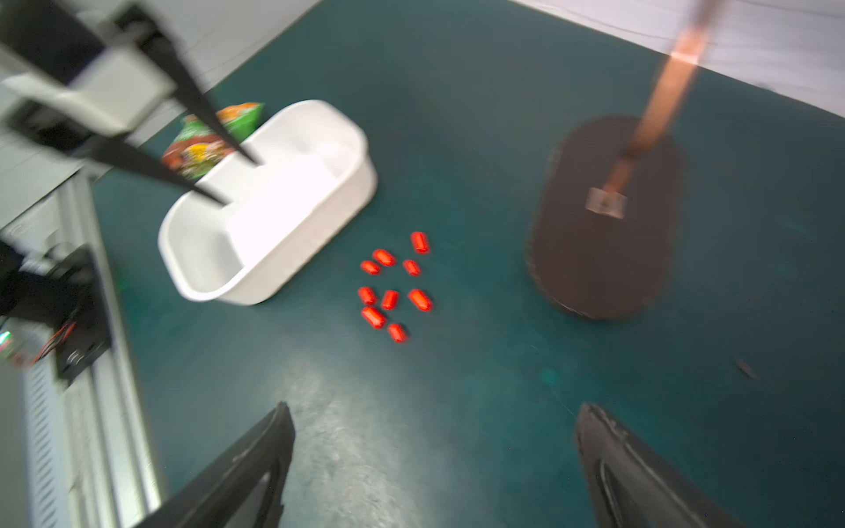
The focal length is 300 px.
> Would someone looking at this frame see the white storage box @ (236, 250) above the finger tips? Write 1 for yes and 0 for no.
1
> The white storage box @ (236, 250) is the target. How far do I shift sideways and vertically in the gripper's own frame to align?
left: 270 millimetres; down: 85 millimetres
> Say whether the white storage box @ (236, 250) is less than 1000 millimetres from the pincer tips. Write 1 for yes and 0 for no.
1
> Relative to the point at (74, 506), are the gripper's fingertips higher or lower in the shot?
higher
